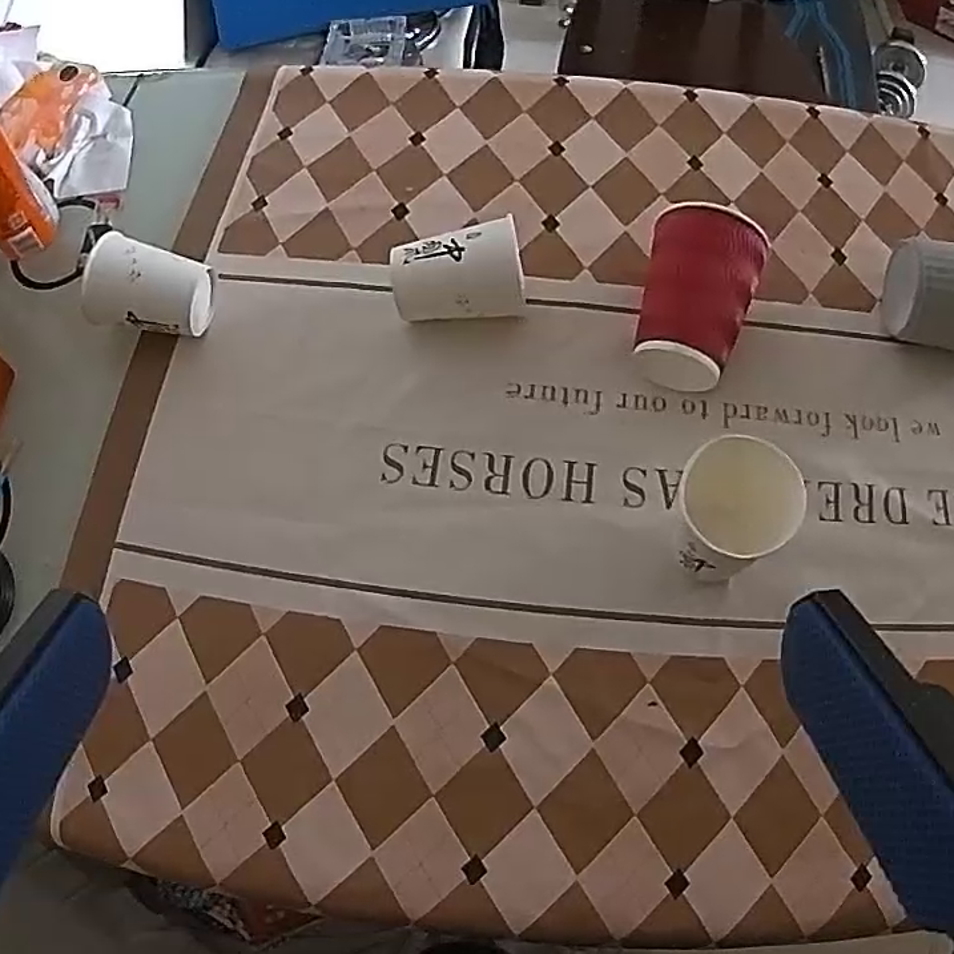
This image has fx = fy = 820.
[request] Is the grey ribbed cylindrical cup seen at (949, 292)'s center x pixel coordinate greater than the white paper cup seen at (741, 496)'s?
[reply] yes
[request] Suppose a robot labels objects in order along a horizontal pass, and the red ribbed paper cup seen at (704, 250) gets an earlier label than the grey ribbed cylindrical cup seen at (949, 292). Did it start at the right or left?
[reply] left
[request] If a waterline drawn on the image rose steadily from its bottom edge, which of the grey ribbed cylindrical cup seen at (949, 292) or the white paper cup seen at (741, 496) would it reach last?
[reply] the grey ribbed cylindrical cup
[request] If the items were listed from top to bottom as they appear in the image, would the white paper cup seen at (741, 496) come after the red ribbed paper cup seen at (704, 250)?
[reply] yes
